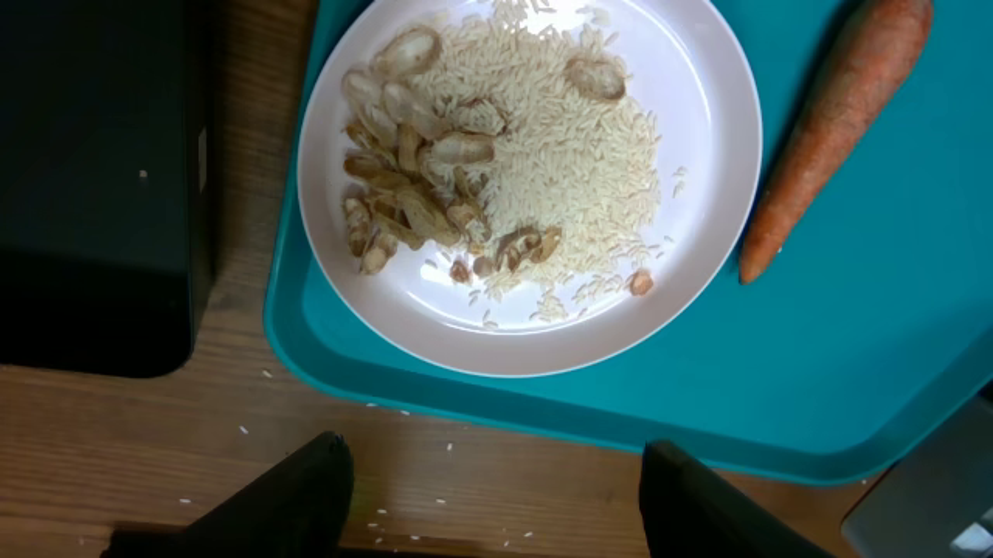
| gripper-frame vertical shift to the white plate at (677, 45) | Up 2.7 in. |
| jaw tip to the brown crumb at (643, 284) distance | 6.8 in. |
| sensor-to-white plate at (677, 45) distance | 7.6 in. |
| lateral gap from the jaws to the carrot at (880, 41) | Right 5.5 in. |
| the carrot at (880, 41) forward separation from the gripper tips along the gripper's axis | 5.1 in. |
| the white plate at (677, 45) left or right of hand | Right. |
| Cam-frame end effector up/down to face the carrot at (880, 41) | Up. |
